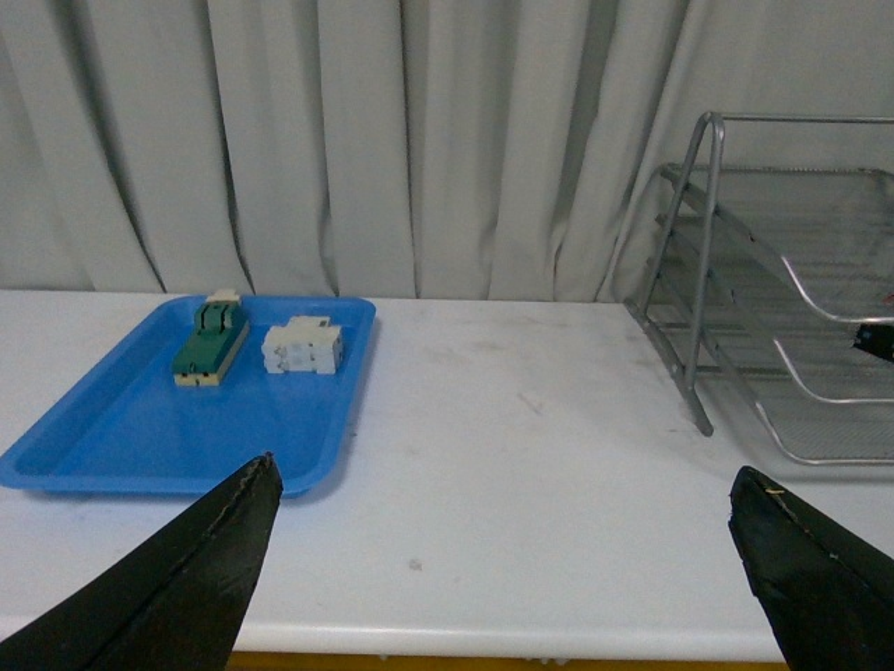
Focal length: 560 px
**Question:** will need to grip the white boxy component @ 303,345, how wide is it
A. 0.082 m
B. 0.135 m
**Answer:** A

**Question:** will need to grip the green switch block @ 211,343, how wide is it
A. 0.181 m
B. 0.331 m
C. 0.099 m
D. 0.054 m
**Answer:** D

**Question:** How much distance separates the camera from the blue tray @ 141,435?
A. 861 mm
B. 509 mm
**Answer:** B

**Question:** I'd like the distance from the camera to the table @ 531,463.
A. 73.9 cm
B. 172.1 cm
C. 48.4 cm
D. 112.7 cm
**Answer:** C

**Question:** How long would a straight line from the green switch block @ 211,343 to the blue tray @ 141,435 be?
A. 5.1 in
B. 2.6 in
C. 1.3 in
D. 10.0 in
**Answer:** A

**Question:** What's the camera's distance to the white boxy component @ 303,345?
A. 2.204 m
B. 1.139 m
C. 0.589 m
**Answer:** C

